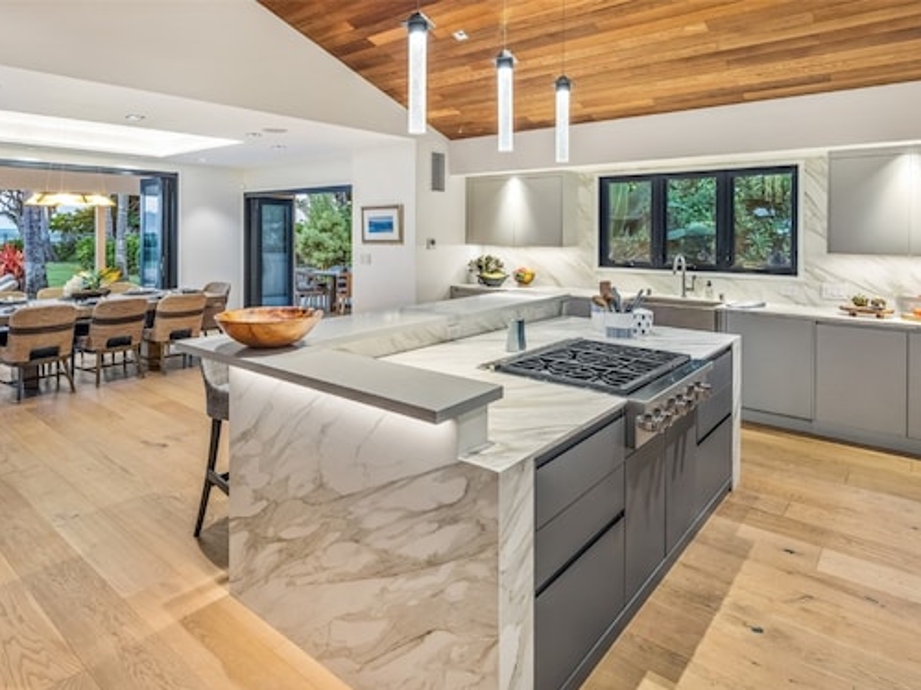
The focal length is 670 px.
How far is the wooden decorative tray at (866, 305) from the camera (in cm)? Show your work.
Edges: (839, 306), (893, 309)
Real size ≈ 38.9 cm
Apparent size = √((893 - 839)² + (309 - 306)²) = 54 px
Depth = focal length × real size / apparent size = 670 × 38.9 / 54 = 482.6 cm
